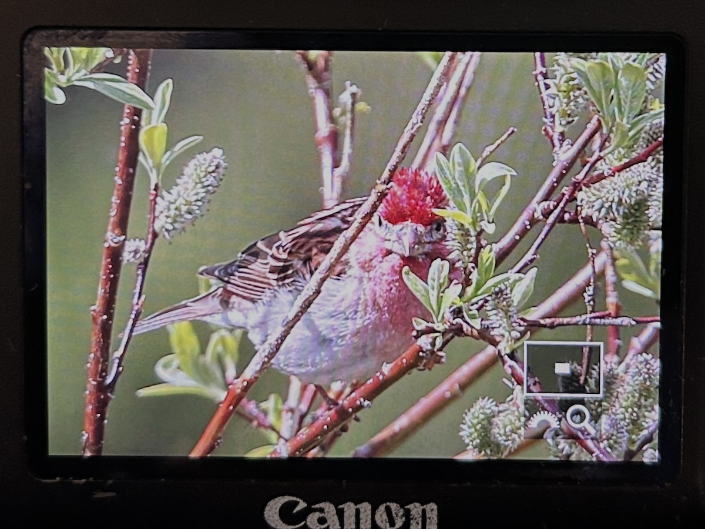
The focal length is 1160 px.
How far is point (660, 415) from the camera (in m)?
0.122
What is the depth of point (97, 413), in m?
0.123
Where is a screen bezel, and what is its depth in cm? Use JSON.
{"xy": [383, 462], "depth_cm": 12.3}
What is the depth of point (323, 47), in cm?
12.1
